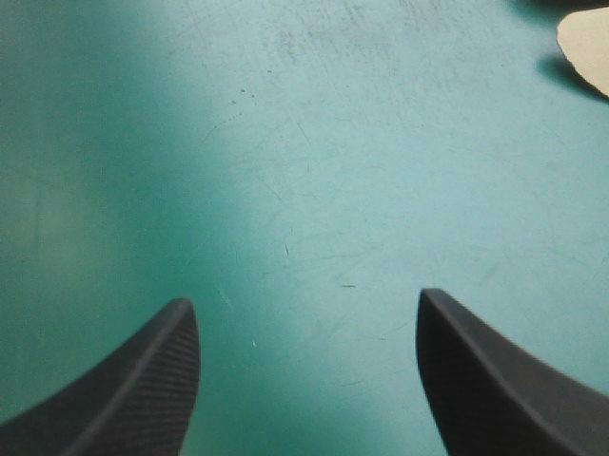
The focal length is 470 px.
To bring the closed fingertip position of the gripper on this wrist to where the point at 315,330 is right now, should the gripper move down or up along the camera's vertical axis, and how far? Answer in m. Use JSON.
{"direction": "down", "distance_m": 0.055}

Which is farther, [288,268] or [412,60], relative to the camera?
[412,60]

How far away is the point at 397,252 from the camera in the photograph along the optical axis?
0.34m

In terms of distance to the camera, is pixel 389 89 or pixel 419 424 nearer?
pixel 419 424

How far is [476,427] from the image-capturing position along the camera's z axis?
85mm

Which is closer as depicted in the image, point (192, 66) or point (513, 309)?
point (513, 309)

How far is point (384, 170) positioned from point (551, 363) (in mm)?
172

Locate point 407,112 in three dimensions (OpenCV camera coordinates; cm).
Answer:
(8.7, -7.5, 38.5)

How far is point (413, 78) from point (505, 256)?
0.17 m

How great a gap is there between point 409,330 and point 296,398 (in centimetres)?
8.7

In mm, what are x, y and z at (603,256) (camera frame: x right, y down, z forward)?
(211, 36, 331)

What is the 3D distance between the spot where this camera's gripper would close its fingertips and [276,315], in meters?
0.21

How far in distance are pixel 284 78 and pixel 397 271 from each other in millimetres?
191

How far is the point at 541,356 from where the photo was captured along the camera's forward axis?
0.31 m

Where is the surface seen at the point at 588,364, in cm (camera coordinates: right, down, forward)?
(18.4, 10.3, 30.4)

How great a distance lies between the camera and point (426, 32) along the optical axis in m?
0.42

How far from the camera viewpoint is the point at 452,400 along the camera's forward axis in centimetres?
9.6

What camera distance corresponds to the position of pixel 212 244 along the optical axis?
34.9 cm

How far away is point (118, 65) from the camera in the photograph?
419 mm

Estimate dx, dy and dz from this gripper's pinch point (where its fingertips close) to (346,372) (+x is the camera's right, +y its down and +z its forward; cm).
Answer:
(2.9, 7.9, 19.0)

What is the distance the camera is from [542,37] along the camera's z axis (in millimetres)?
406

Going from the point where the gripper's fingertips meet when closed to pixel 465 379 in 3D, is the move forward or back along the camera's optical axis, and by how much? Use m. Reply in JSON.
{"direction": "back", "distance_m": 0.031}

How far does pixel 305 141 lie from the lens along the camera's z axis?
14.97 inches

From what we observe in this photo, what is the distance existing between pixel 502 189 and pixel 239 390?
237 millimetres

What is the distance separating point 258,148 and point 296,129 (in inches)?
1.38
